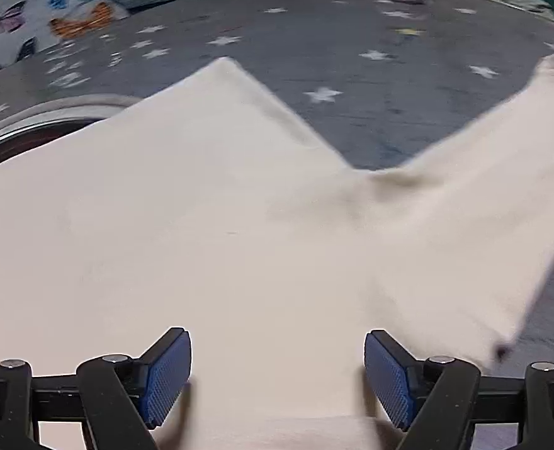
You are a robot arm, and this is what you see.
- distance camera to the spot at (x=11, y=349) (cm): 19.7
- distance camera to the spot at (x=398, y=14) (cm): 47.4
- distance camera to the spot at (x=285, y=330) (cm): 18.9
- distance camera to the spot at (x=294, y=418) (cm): 16.0
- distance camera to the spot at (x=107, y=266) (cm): 23.3
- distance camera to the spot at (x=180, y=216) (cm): 25.5
